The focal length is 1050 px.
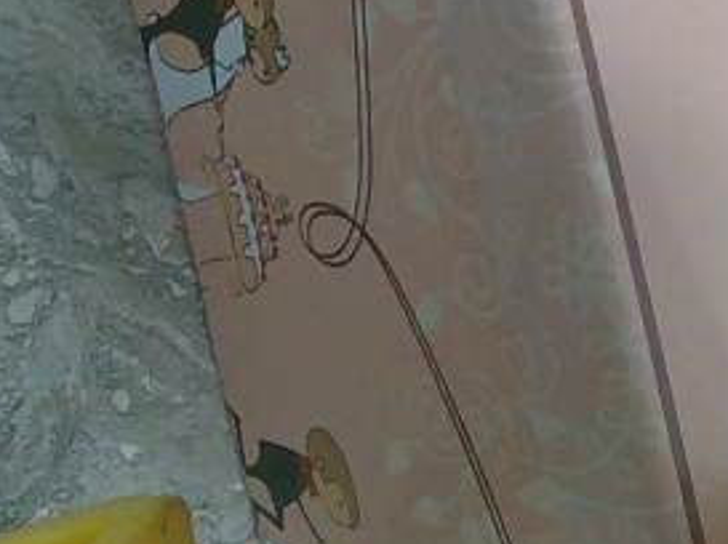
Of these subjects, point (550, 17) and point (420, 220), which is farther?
point (420, 220)

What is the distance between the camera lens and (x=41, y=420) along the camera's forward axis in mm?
144

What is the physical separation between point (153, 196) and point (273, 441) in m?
0.039

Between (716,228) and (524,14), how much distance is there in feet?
0.087

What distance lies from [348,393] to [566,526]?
0.037 meters

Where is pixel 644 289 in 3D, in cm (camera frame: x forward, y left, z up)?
(8.8, -2.4, -0.1)

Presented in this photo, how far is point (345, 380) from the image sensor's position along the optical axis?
0.129 m

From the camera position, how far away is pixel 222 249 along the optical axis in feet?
0.482

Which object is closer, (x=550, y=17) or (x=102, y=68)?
(x=550, y=17)

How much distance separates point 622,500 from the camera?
0.302 feet

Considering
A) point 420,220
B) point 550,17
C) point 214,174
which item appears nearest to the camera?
point 550,17

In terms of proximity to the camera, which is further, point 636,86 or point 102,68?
point 102,68

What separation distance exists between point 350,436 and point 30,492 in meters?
0.044

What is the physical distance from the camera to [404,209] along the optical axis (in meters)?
0.110

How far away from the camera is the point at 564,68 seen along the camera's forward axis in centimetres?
8.6

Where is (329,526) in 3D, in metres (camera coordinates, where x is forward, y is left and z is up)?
(0.141, 0.004, -0.033)

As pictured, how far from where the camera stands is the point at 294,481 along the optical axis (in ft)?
0.480

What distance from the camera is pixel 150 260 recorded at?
153 mm

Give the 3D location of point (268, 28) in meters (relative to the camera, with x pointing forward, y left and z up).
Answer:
(0.124, 0.011, 0.029)

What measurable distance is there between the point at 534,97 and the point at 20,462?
0.290 ft

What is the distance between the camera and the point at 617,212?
0.287 feet

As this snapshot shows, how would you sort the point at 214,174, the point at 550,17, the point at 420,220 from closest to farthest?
the point at 550,17
the point at 420,220
the point at 214,174

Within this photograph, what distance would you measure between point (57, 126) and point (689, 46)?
0.089 m
